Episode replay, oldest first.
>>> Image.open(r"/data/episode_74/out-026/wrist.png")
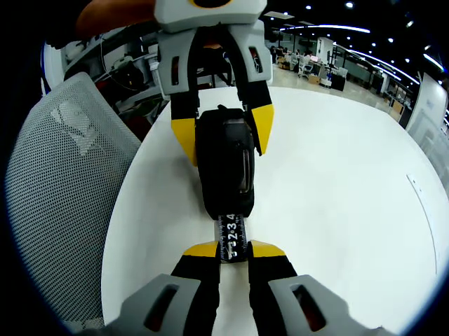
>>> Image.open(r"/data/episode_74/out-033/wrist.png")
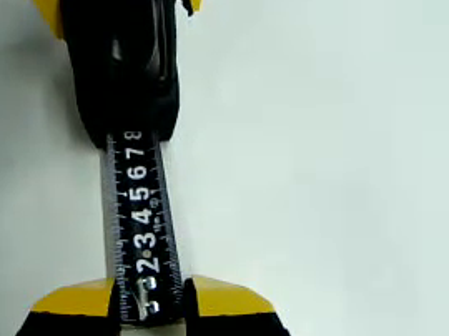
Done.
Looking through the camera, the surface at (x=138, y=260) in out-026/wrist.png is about 11.2 cm away.
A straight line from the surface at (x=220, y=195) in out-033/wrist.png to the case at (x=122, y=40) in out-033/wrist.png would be 7.9 cm long.
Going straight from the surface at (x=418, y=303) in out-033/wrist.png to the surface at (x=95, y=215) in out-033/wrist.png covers 15.6 cm.
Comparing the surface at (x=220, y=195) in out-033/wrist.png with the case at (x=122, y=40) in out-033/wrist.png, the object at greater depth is the surface at (x=220, y=195) in out-033/wrist.png.
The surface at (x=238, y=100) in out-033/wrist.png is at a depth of 18.8 cm.
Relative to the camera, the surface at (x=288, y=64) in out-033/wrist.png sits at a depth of 21.0 cm.
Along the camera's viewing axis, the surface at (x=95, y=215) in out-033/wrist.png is 14.4 cm out.
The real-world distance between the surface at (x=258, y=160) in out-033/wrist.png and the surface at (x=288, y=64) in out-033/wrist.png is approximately 7.5 cm.
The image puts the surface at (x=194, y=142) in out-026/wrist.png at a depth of 12.4 cm.
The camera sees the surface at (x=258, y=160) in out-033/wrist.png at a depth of 17.1 cm.
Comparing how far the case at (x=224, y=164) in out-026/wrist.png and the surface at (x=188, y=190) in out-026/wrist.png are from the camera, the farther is the surface at (x=188, y=190) in out-026/wrist.png.
